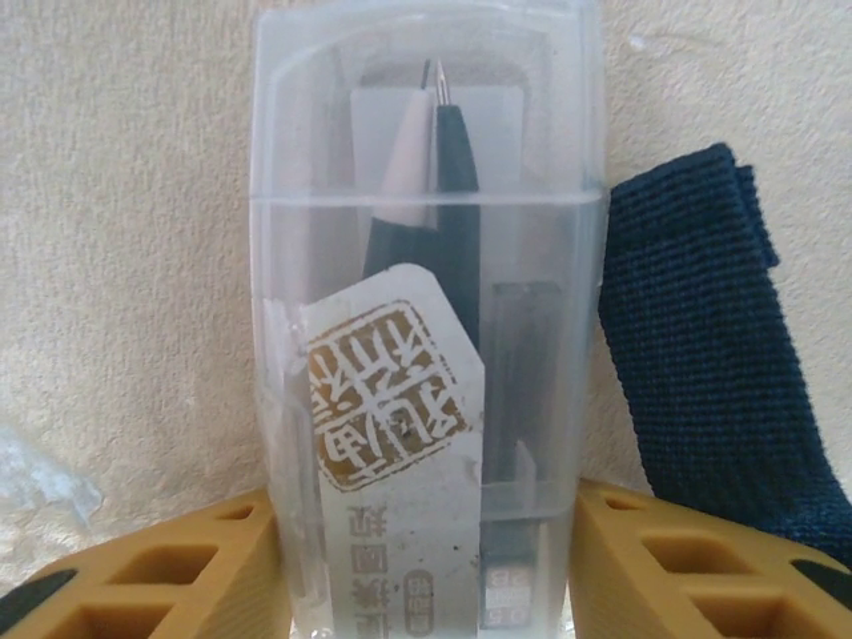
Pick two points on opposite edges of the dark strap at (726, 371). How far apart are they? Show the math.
Physical size ≈ 2.3 cm
Endpoints: (628, 401), (794, 352)
Apparent size = √((794 − 628)² + (401 − 352)²) = 173 px
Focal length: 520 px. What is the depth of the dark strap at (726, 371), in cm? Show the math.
Depth = focal length × physical size ÷ apparent size = 520 × 2.3 ÷ 173 = 6.9 cm
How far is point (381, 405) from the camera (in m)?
0.067
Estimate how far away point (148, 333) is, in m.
0.082
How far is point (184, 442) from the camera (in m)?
0.089
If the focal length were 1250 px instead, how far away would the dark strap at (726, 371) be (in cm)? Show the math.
Depth = focal length × physical size ÷ apparent size = 1250 × 2.3 ÷ 173 = 16.6 cm
